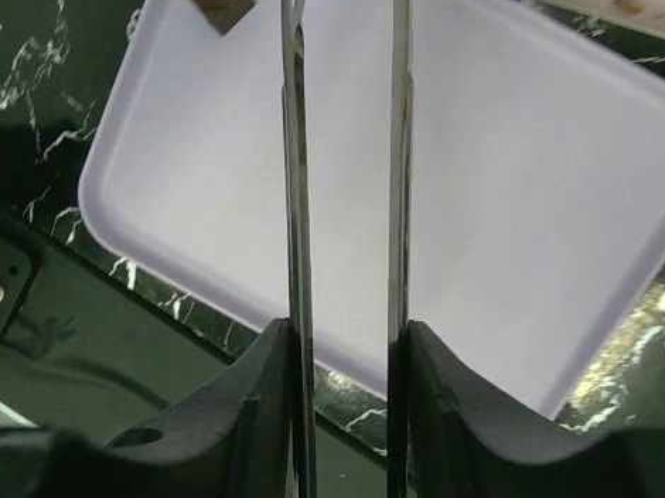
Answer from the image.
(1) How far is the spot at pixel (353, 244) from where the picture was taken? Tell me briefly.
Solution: 320 mm, roughly.
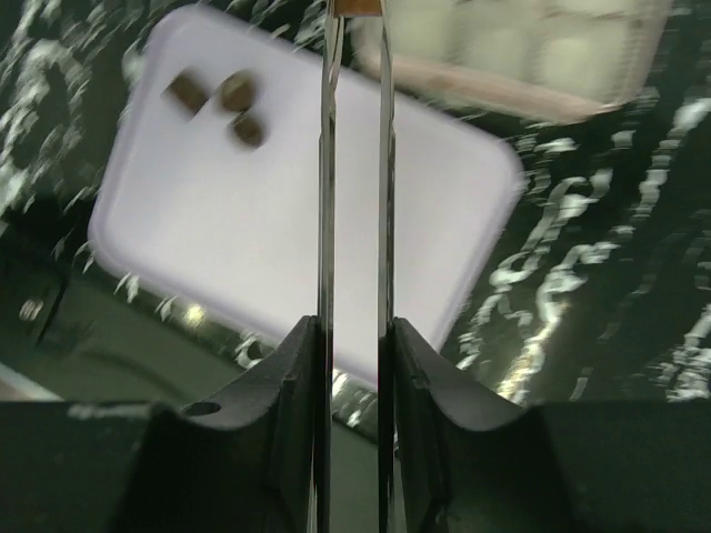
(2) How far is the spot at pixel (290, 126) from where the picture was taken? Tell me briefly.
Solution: 347 mm, roughly.
